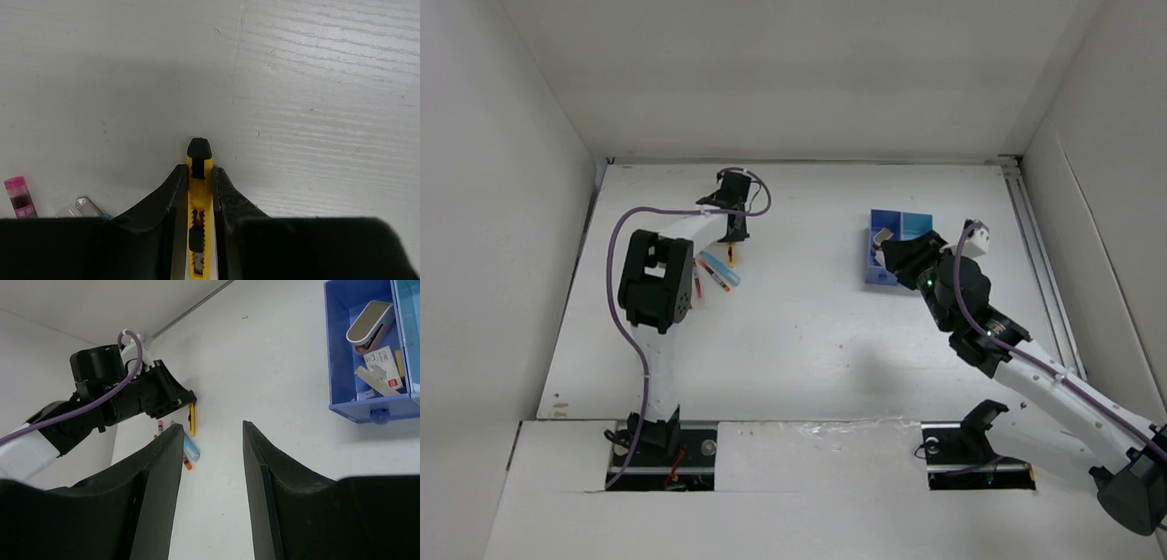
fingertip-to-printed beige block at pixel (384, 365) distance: 25 cm.
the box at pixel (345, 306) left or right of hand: Right.
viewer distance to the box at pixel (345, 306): 37 cm.
